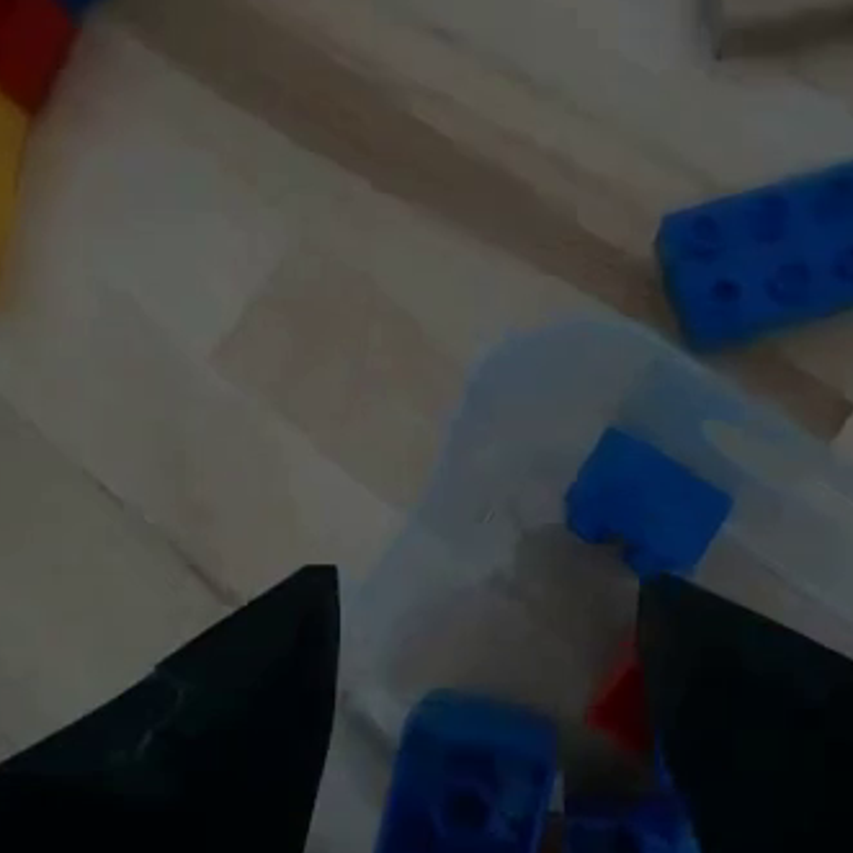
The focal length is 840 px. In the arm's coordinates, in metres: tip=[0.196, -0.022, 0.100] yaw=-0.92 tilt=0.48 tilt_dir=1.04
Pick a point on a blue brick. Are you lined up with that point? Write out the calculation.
Blue brick: pixel (637, 501)
Where the gripper would land: (544, 561)
Error right in the image ≈ 0.023 m
Error up in the image ≈ 0.015 m
Image right, in the arm's axes = (cos(yaw), sin(yaw)) = (cos(-0.92), sin(-0.92)) = (0.606, -0.796)
Image up, in the arm's axes = (-sin(yaw), cos(yaw)) = (0.796, 0.606)
Move = error right × image right + error up × image up = 0.023 × (0.606, -0.796) + 0.015 × (0.796, 0.606) = (0.026, -0.009) m
Target = tip + move = (0.196, -0.022) + (0.026, -0.009) = (0.222, -0.031) m
Distance to move = √(0.026² + (-0.009)²) = 0.028 m
Lined up (within 0.02 m)? 0.028 ≥ 0.02, so no
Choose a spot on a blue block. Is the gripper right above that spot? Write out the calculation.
Blue block: pixel (828, 243)
Where the gripper would land: (544, 561)
Error right in the image ≈ 0.069 m
Error up in the image ≈ 0.076 m
Image right, in the arm's axes = (cos(yaw), sin(yaw)) = (cos(-0.92), sin(-0.92)) = (0.606, -0.796)
Image up, in the arm's axes = (-sin(yaw), cos(yaw)) = (0.796, 0.606)
Move = error right × image right + error up × image up = 0.069 × (0.606, -0.796) + 0.076 × (0.796, 0.606) = (0.102, -0.009) m
Target = tip + move = (0.196, -0.022) + (0.102, -0.009) = (0.298, -0.031) m
Distance to move = √(0.102² + (-0.009)²) = 0.102 m
Lined up (within 0.02 m)? 0.102 ≥ 0.02, so no
